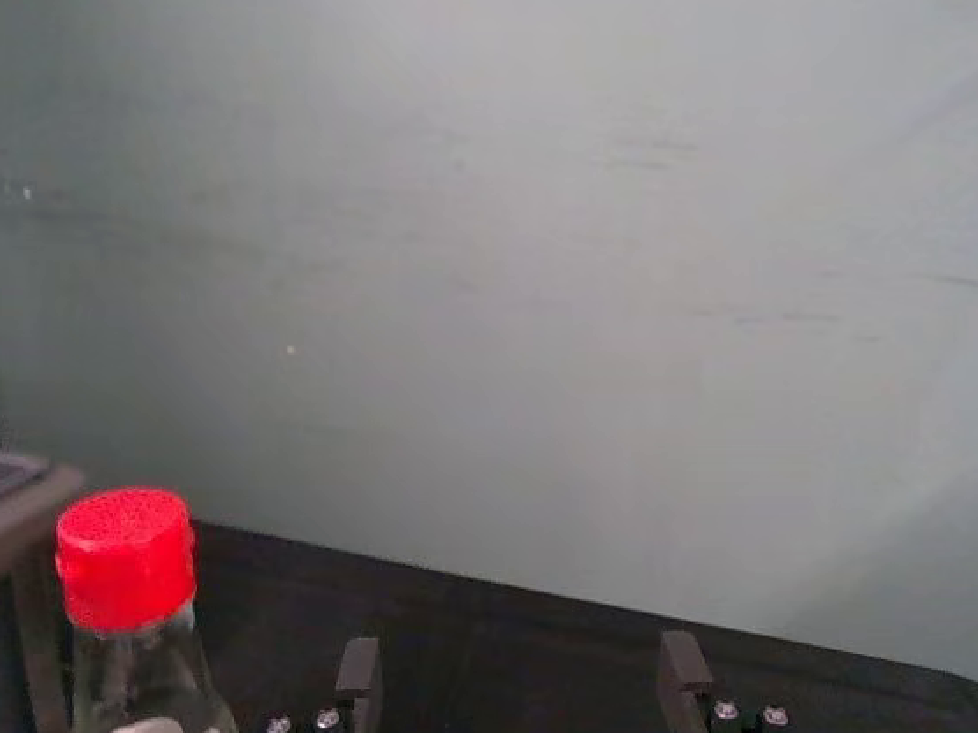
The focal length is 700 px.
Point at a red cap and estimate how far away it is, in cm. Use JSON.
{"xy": [124, 558], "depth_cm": 15.4}
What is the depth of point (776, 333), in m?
0.651
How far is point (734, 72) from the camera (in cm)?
59.0
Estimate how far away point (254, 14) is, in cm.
66.1
